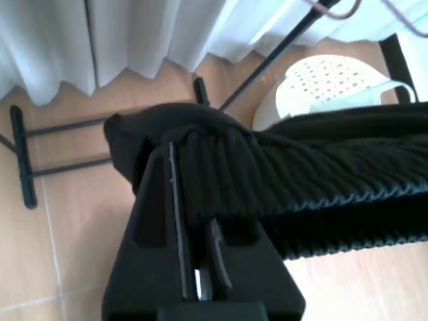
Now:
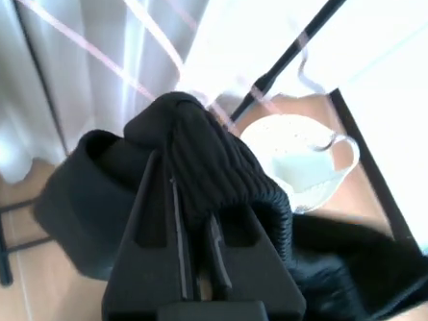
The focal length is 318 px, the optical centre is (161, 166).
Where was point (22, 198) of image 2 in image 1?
[49, 123]
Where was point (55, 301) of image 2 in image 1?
[78, 227]
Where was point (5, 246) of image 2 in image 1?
[30, 170]
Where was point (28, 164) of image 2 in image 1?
[56, 86]
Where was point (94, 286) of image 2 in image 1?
[115, 214]
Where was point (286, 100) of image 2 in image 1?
[333, 43]
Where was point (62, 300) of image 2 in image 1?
[85, 227]
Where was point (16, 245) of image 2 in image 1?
[41, 170]
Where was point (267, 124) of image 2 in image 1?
[315, 64]
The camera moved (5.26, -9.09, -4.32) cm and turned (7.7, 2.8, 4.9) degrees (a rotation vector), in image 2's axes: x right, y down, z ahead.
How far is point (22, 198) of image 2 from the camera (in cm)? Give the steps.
In image 1: (49, 123)
Lens distortion: small
With the camera's turn undone = (49, 123) rotated by (-7.7, -2.8, -4.9) degrees = (31, 176)
Shift in y = 176 − 198 = -22 px
Pixels from centre = 176 − 166 = 10 px
Depth = (focal length × move down − pixels from centre × move ahead) / shift = (318 × (-9.09) − 10 × (-4.32)) / (-22) = (-2890.62 − (-43.2)) / (-22) = -2847.42 / (-22) = 129.4 cm
